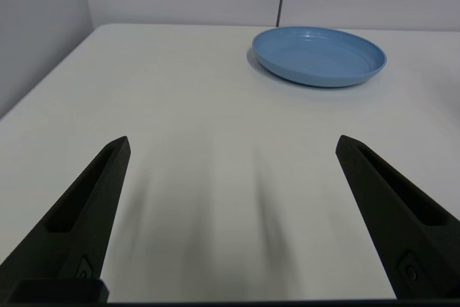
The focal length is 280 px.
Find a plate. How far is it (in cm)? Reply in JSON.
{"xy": [319, 56], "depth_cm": 45.6}
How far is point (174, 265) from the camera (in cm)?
19.1
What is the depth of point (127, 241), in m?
0.203
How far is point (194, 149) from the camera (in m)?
0.281
